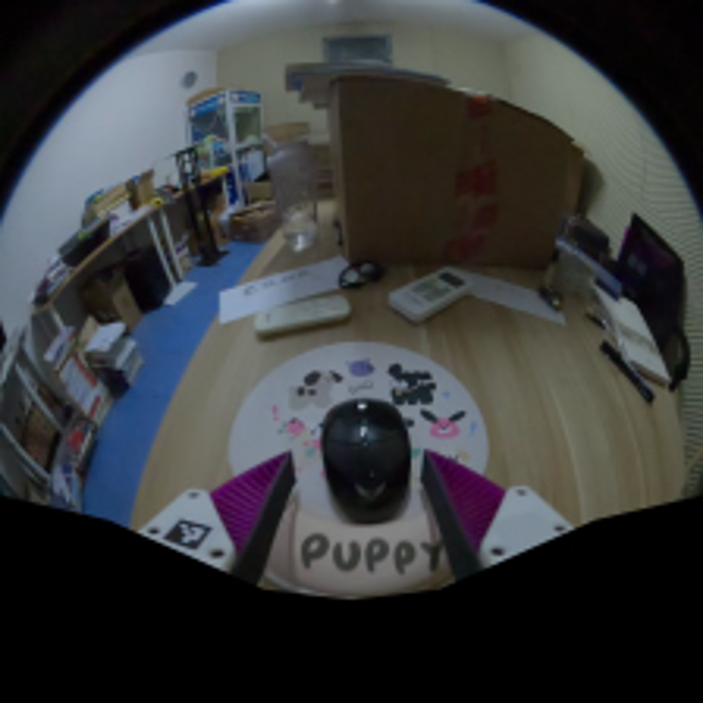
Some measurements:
(1) Depth estimate for the spot at pixel (x=450, y=262), please.
Solution: 43.7 cm.
(2) How far away from the viewer does the spot at pixel (x=415, y=136) sit?
Solution: 28.2 cm.
(3) What's the camera's distance to the spot at pixel (x=437, y=535)?
Solution: 14.8 cm.
(4) Is it the spot at pixel (x=202, y=290) or the spot at pixel (x=243, y=290) that's farther from the camera?
Solution: The spot at pixel (x=202, y=290).
(5) Find the distance between the spot at pixel (x=422, y=337) and the camera.
Solution: 31.8 cm.
(6) the depth at the spot at pixel (x=525, y=199)?
Solution: 33.6 cm.
(7) Length of the straight line joining the spot at pixel (x=437, y=535) and the spot at pixel (x=525, y=199)?
Solution: 48.3 cm.
(8) what is distance between the spot at pixel (x=415, y=136) and the spot at pixel (x=202, y=290)
Solution: 197.9 cm.
